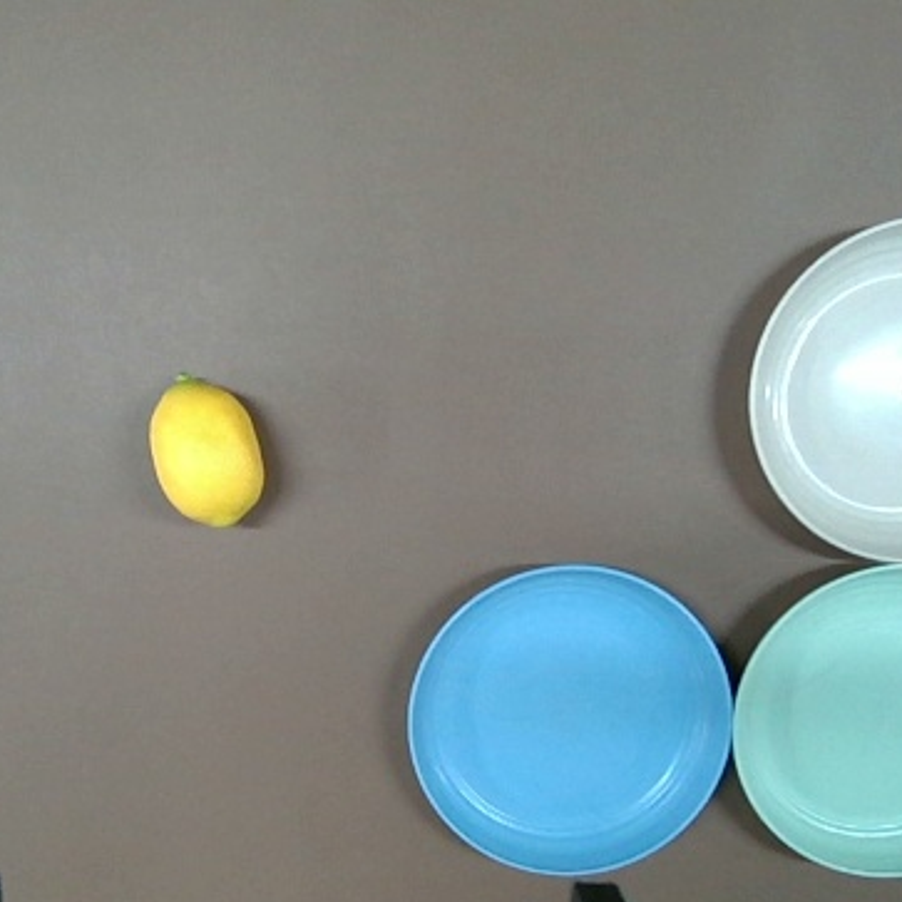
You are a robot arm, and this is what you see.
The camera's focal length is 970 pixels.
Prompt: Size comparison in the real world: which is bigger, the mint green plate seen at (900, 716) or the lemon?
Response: The mint green plate.

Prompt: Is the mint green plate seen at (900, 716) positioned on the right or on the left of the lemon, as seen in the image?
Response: Right.

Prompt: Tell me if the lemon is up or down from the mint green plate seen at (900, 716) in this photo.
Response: Up.

